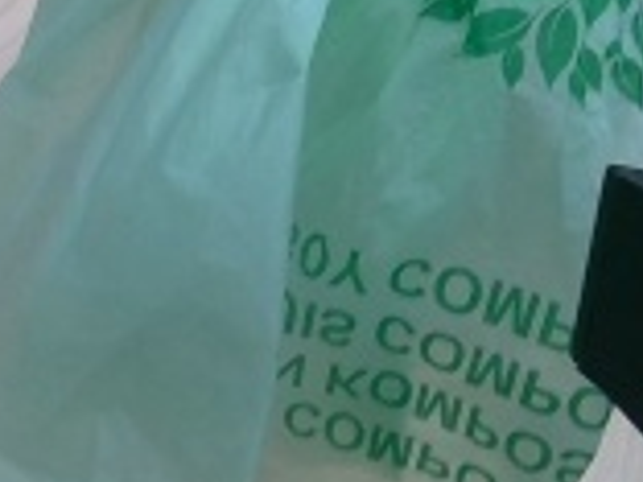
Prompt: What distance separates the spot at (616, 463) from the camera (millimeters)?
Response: 300mm

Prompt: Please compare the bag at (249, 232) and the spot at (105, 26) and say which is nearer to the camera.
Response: the bag at (249, 232)

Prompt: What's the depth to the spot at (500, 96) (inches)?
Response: 5.9in

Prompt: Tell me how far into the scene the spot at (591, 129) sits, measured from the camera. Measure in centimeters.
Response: 14.9cm

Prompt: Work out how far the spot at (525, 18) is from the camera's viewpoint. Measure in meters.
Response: 0.149m

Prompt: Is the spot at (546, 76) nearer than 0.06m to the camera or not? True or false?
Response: false

